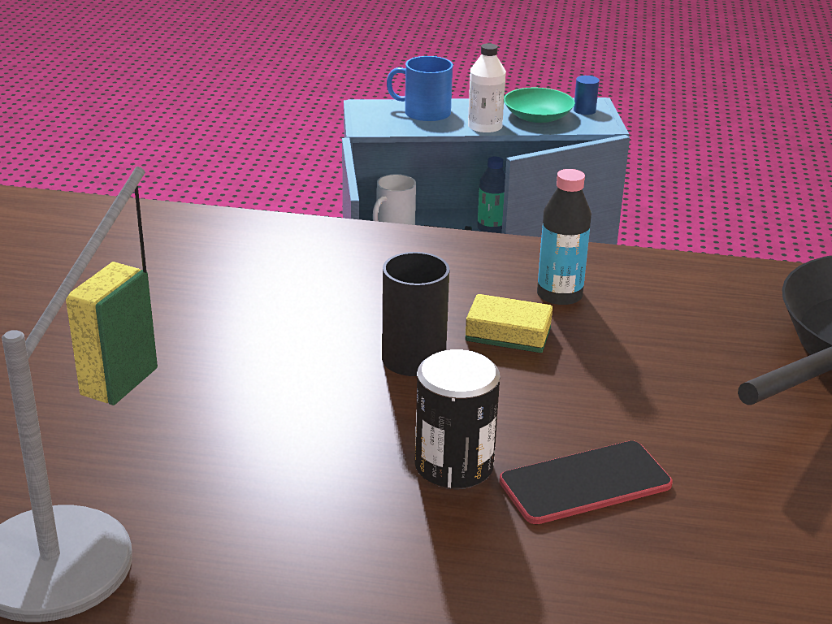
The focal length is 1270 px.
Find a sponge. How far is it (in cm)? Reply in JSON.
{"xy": [112, 332], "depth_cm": 107.3}
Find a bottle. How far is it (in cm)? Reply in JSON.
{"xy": [565, 241], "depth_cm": 140.9}
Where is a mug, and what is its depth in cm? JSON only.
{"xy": [413, 310], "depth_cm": 128.1}
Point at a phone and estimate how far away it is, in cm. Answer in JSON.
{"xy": [584, 482], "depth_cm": 116.9}
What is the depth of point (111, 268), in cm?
109.9
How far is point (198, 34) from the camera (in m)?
4.912
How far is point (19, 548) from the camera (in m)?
1.069
